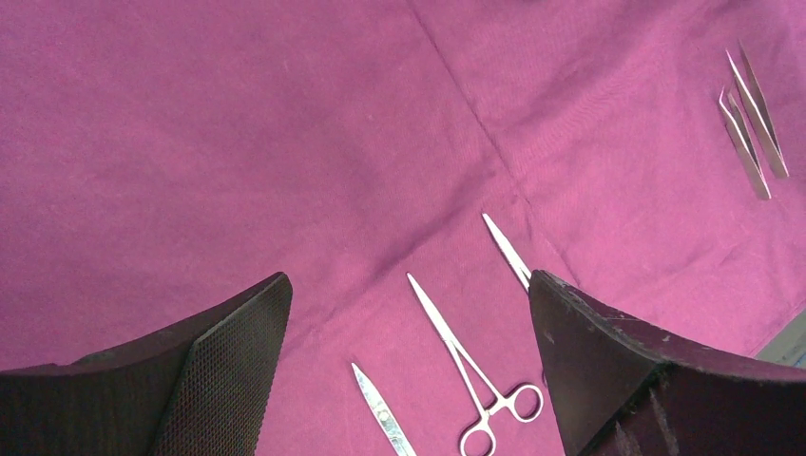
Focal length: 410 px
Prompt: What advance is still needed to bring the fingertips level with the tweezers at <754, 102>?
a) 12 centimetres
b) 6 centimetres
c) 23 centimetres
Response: c)

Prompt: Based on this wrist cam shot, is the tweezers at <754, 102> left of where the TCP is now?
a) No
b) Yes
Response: a)

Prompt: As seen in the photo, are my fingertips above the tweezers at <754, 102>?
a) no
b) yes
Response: a)

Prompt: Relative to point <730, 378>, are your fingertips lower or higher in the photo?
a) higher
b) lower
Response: a)

